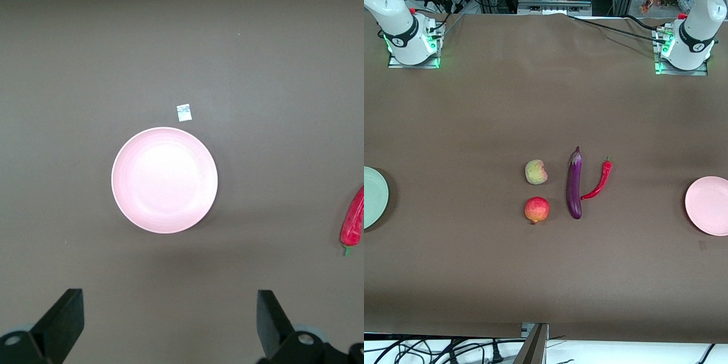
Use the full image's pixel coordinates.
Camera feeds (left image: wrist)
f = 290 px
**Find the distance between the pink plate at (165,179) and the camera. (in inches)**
22.2 inches

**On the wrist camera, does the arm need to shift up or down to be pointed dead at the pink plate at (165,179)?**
Up

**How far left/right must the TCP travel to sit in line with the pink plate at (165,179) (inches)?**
Left 1.5 inches

